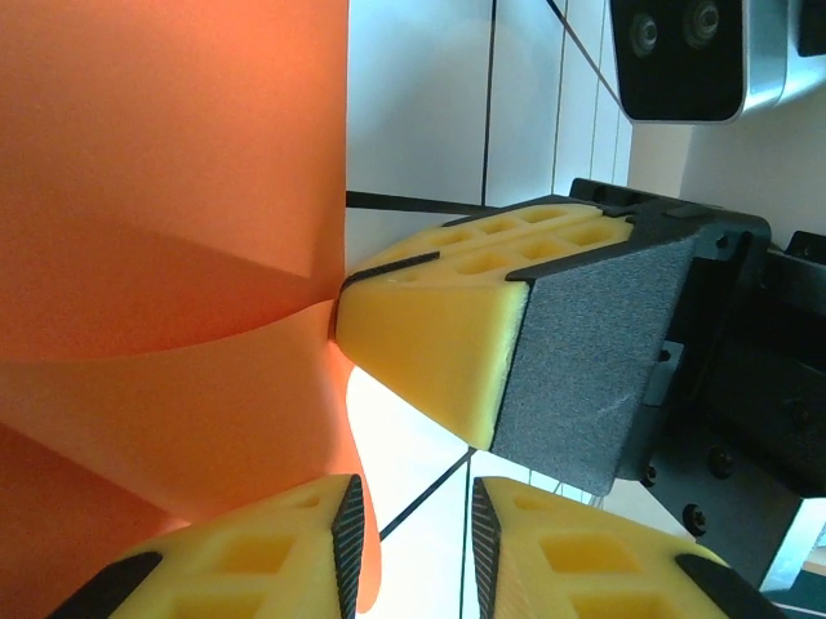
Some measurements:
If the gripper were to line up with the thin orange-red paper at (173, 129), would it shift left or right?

I'd say left.

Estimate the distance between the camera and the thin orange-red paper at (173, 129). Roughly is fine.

8 centimetres.

